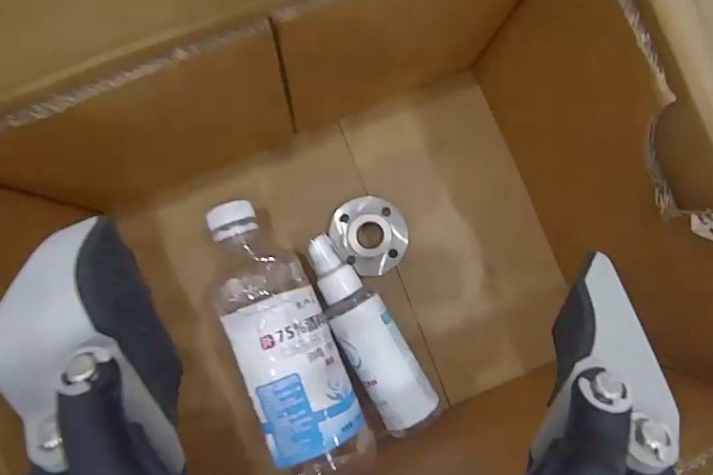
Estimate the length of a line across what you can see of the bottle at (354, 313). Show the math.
True size ≈ 13.6 cm
Edge pixels: (312, 240), (421, 427)
Size in pixels = √((421 − 312)² + (427 − 240)²) = 216 px
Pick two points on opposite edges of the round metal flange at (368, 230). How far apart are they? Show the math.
True size ≈ 5.6 cm
Edge pixels: (352, 199), (389, 270)
Size in pixels = √((389 − 352)² + (270 − 199)²) = 80 px
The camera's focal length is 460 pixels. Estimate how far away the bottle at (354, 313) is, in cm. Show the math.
Distance = focal length × true size / size in pixels = 460 × 13.6 / 216 = 29.0 cm
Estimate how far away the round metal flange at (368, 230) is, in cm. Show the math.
Distance = focal length × true size / size in pixels = 460 × 5.6 / 80 = 32.2 cm
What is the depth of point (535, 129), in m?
0.294
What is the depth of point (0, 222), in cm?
19.6
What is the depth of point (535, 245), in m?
0.334
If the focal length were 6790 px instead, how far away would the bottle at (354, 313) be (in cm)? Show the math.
Distance = focal length × true size / size in pixels = 6790 × 13.6 / 216 = 427.5 cm
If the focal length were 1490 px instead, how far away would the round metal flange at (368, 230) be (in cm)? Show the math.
Distance = focal length × true size / size in pixels = 1490 × 5.6 / 80 = 104.3 cm
